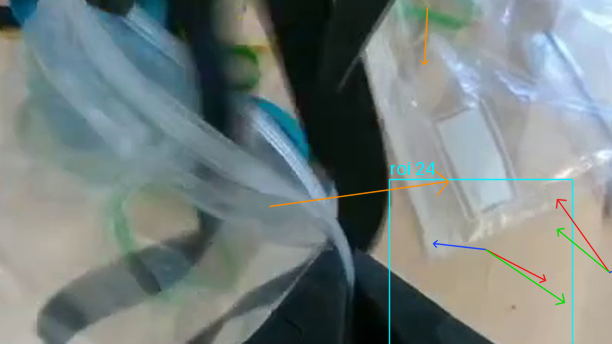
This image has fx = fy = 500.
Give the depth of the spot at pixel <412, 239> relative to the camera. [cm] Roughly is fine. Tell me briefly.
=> Approximately 23 centimeters.
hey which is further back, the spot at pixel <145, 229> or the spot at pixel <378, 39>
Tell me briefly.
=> The spot at pixel <378, 39> is farther.
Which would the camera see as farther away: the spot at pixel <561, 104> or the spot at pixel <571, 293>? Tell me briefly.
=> The spot at pixel <561, 104> is more distant.
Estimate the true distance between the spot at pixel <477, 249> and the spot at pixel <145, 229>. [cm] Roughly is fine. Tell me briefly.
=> Around 15 centimeters.
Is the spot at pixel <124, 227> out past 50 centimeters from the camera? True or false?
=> False.
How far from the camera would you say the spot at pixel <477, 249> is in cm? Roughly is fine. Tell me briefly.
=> About 23 centimeters.
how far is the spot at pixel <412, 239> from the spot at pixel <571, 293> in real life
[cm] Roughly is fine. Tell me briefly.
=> Approximately 7 centimeters.
